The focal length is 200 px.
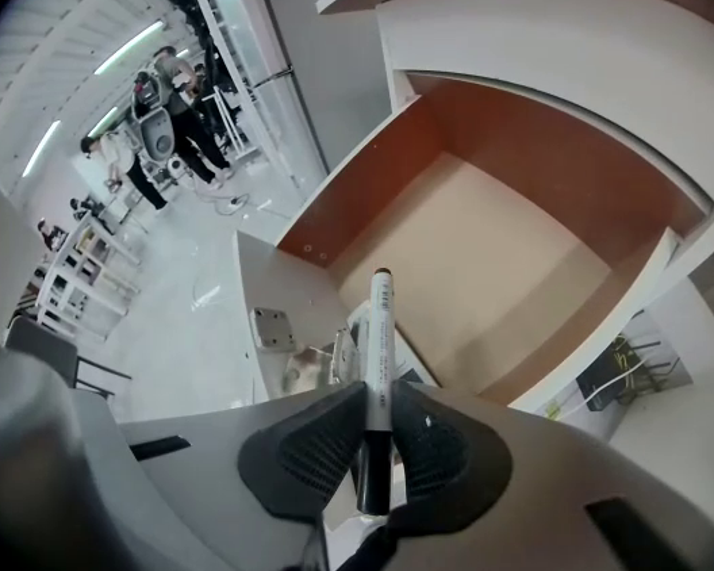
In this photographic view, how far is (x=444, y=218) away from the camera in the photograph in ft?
0.77

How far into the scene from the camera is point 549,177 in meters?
0.13

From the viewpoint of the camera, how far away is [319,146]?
529 mm

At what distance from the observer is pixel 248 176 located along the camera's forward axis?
5.286 ft

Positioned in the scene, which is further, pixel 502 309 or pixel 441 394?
pixel 502 309

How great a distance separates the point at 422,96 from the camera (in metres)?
0.18

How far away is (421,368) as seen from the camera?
19.7cm

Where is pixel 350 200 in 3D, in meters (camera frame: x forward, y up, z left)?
(0.261, 0.113, 0.009)

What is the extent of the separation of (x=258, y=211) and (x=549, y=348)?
5.009ft

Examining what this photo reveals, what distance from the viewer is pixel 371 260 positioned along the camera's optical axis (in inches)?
11.26

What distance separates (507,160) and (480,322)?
177mm

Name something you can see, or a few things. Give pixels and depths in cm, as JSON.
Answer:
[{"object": "white pen", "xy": [379, 332], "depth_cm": 12.0}, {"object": "open drawer", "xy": [505, 264], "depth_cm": 18.2}]

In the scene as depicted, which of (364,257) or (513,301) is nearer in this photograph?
(513,301)

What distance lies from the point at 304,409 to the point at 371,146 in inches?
10.21

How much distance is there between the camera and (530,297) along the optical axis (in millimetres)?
160

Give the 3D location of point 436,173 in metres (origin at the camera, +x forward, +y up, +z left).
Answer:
(0.254, 0.159, -0.109)

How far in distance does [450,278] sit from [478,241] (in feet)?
0.17

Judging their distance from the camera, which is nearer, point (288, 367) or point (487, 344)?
point (288, 367)
